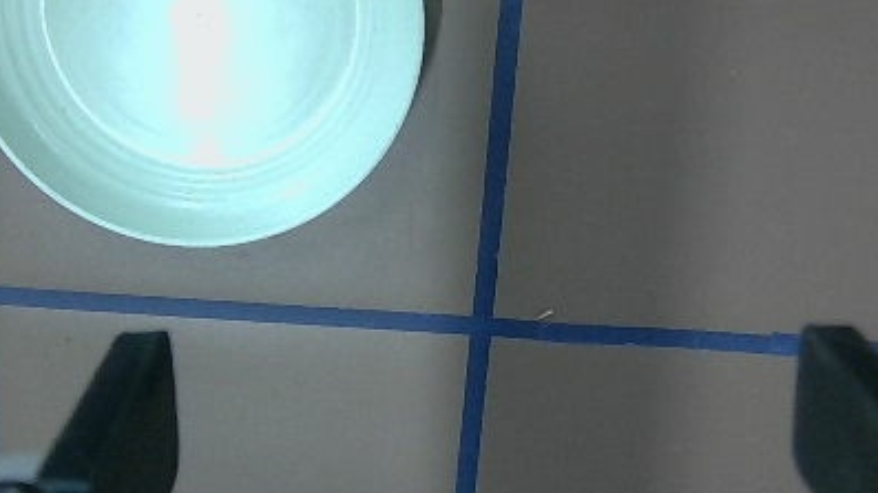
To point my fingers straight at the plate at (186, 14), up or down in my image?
Up
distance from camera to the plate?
45.1 cm
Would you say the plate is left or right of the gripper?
Left
